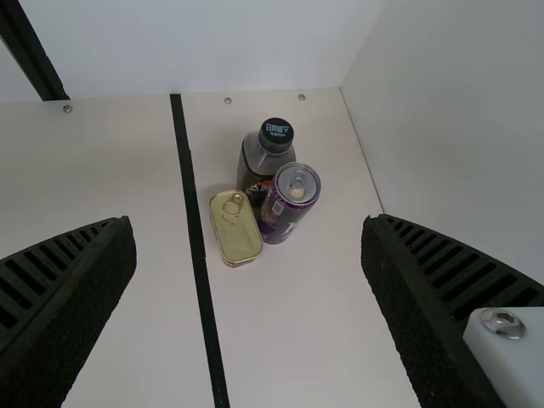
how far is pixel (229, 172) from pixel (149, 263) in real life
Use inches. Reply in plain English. It's about 7.2 in.
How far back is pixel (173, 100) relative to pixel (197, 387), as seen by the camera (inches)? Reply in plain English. By about 6.3 in.
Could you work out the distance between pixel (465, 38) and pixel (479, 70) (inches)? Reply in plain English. About 1.7 in, straight-line.
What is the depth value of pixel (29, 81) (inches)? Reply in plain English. About 19.2 in.
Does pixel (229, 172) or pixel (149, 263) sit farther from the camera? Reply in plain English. The farther one is pixel (229, 172).
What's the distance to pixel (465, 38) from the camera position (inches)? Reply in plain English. The depth is 14.7 in.
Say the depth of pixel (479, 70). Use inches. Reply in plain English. It's about 14.2 in away.
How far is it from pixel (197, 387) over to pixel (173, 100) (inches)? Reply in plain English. roughly 17.4 in
